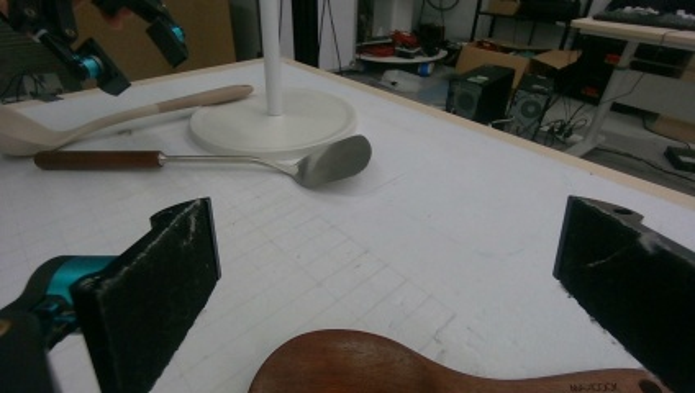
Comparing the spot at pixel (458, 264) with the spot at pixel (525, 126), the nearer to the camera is the spot at pixel (458, 264).
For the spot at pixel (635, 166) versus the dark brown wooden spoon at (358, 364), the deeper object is the spot at pixel (635, 166).
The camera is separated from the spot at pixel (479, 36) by 123.6 inches.
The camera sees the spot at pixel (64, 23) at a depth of 10.5 inches.
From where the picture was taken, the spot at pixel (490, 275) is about 9.9 inches away.
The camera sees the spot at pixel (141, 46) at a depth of 65.2 inches.
